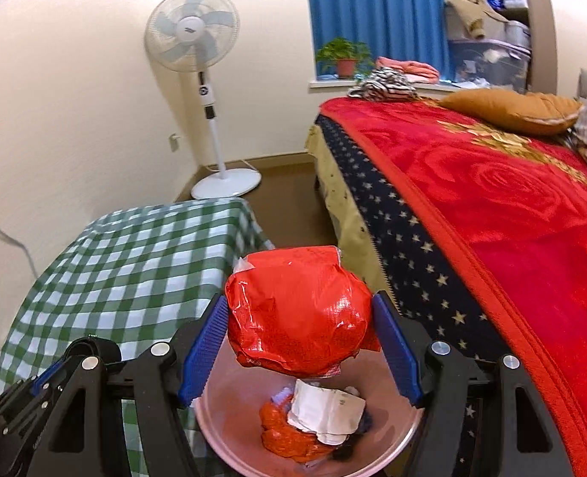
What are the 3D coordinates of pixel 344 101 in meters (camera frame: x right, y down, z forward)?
(0.179, -0.482, 0.820)

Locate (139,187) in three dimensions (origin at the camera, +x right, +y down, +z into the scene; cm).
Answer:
(-61.5, -20.0, 89.8)

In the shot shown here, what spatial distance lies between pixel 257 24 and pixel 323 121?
0.87 metres

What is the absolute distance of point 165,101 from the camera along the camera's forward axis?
3.556 ft

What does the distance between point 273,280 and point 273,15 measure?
154.3cm

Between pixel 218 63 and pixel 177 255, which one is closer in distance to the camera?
pixel 177 255

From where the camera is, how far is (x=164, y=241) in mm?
465

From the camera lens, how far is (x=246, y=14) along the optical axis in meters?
1.02

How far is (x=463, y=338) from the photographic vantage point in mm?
159

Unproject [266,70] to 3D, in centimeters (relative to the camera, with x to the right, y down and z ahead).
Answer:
(-15.6, -93.4, 124.1)

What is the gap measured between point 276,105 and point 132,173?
902mm

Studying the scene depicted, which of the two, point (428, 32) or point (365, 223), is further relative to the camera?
point (428, 32)

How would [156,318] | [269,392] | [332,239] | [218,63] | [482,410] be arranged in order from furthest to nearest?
[218,63] → [332,239] → [269,392] → [156,318] → [482,410]

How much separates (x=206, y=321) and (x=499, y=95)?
2.695 ft

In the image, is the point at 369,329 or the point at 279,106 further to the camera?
the point at 279,106

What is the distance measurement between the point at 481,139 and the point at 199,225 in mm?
594

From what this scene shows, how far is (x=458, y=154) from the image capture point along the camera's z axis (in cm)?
31.6

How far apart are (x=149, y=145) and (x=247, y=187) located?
55.2 centimetres

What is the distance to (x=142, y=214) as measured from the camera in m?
0.55

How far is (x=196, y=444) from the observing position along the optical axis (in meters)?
0.19

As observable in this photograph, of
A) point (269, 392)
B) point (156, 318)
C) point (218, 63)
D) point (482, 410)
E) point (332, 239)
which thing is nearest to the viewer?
point (482, 410)

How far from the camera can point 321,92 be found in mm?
1348

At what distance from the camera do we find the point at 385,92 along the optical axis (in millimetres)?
726
